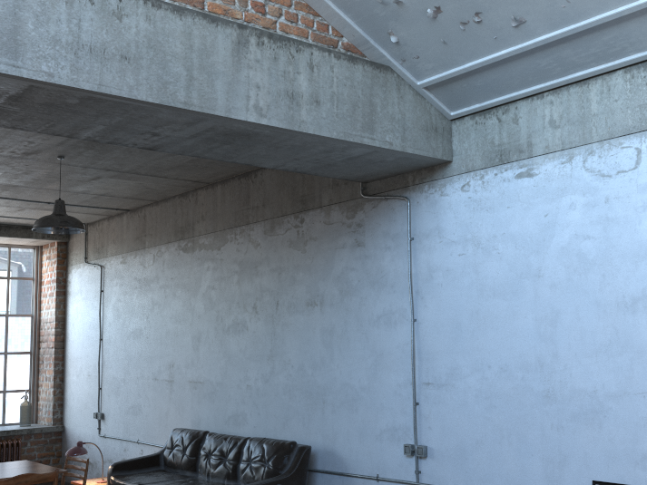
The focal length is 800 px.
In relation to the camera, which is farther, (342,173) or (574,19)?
(342,173)

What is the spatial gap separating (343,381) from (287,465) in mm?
950

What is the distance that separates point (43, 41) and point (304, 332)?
422 centimetres

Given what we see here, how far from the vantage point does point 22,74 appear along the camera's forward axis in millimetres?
4484

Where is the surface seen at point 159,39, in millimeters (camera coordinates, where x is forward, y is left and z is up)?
(5030, 1009, 1253)

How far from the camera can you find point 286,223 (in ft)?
27.6

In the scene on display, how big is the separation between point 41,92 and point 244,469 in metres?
4.53

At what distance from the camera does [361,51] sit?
20.4ft

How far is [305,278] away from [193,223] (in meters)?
2.40

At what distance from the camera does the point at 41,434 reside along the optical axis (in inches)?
494

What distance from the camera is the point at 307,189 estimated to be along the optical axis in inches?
321

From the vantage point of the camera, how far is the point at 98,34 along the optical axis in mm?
4787

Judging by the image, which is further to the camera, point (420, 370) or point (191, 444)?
point (191, 444)

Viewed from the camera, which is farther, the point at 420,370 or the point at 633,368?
the point at 420,370

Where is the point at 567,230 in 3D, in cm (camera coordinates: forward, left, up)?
(566, -174, 8)

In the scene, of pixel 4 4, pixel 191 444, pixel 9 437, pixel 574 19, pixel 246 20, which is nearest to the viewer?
pixel 4 4

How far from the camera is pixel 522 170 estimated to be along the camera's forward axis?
6.02m

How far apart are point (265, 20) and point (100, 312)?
725 cm

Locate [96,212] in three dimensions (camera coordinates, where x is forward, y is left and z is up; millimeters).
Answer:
(11568, 3191, 423)

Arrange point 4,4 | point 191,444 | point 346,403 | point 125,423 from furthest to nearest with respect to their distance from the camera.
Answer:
point 125,423, point 191,444, point 346,403, point 4,4

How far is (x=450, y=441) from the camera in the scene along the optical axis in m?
6.41

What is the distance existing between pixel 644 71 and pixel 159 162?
5104 mm

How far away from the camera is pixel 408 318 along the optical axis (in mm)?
6875
